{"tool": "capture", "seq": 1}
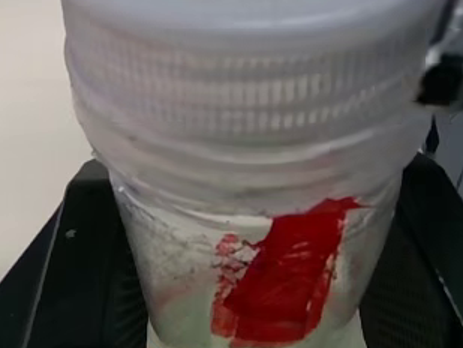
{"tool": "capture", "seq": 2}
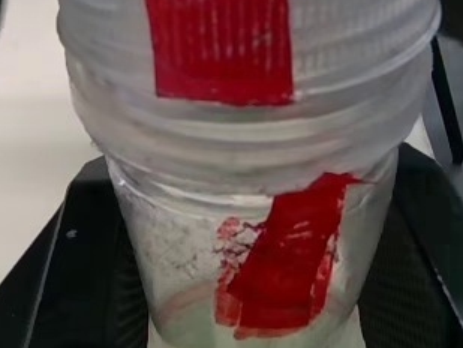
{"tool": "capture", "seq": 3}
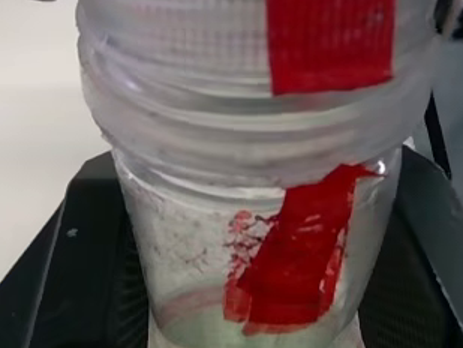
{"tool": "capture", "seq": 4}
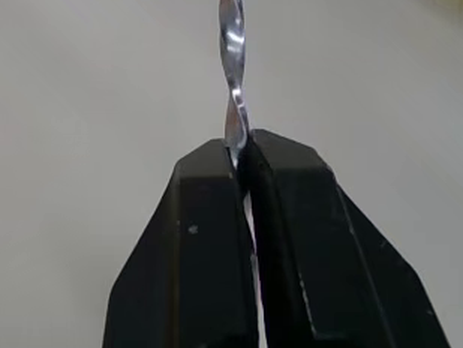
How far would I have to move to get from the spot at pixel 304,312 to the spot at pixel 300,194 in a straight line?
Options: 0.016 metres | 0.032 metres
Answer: 0.016 metres
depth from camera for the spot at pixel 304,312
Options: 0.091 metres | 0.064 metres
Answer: 0.064 metres
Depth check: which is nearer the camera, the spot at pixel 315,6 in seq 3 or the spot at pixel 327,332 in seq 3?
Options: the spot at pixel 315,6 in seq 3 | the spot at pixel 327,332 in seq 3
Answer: the spot at pixel 315,6 in seq 3
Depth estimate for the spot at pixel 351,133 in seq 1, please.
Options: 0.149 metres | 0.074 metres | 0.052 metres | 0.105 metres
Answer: 0.052 metres
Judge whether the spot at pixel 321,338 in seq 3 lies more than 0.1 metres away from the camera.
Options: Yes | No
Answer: No
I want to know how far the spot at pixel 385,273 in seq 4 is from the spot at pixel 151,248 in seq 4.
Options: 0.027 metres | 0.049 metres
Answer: 0.027 metres
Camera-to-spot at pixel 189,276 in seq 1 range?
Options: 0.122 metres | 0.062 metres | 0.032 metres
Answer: 0.062 metres
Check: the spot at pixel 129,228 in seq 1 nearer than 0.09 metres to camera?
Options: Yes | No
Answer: Yes
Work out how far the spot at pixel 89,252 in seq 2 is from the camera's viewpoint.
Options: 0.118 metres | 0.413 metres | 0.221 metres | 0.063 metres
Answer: 0.063 metres
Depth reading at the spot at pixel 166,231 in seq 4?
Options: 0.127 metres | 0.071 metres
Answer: 0.071 metres
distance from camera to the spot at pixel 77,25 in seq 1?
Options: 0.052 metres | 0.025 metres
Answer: 0.052 metres
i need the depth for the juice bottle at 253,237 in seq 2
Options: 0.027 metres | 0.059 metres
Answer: 0.059 metres
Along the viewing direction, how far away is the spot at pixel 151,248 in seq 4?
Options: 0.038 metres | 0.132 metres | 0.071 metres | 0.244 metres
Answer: 0.071 metres
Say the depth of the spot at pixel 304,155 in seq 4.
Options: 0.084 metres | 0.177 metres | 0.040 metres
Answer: 0.084 metres
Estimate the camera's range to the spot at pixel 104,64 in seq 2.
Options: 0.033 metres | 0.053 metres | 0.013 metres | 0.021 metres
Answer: 0.053 metres
